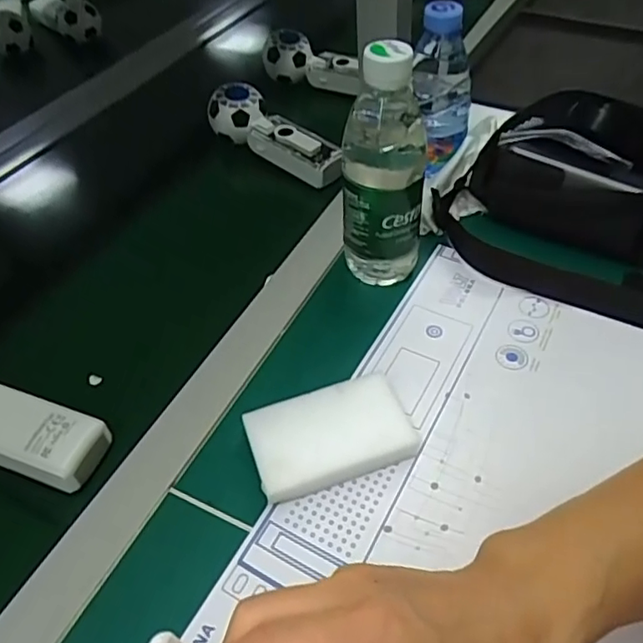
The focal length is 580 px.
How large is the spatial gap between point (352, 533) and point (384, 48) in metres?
0.30

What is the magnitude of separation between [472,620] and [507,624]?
1.5 cm

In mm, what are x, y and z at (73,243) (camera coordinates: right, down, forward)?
(-556, -175, 1311)

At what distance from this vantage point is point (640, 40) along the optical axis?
75.4cm

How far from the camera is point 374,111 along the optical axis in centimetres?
40.5

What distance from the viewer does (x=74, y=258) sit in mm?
1335

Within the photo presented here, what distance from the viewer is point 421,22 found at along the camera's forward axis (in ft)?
1.56

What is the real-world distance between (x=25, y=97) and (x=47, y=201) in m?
0.23

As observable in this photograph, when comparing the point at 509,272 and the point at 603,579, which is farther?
the point at 509,272

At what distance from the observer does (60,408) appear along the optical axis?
38.7 centimetres

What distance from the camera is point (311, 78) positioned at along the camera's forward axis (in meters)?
0.73

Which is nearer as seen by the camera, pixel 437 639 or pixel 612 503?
pixel 437 639

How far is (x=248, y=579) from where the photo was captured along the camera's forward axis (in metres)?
0.33

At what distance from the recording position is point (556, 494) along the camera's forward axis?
0.36 metres

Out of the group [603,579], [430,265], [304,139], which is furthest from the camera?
[304,139]

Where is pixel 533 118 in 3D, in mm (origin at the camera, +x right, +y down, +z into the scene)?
(189, -181, 518)

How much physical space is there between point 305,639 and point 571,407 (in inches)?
10.93

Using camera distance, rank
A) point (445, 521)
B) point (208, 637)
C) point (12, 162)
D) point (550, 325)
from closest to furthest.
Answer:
point (208, 637)
point (445, 521)
point (550, 325)
point (12, 162)

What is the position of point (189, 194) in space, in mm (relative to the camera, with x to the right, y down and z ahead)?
(-265, -256, 1169)

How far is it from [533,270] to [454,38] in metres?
0.21

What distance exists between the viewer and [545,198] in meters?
0.49

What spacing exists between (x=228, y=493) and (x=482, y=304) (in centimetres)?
24.7

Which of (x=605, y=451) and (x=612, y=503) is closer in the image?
(x=612, y=503)
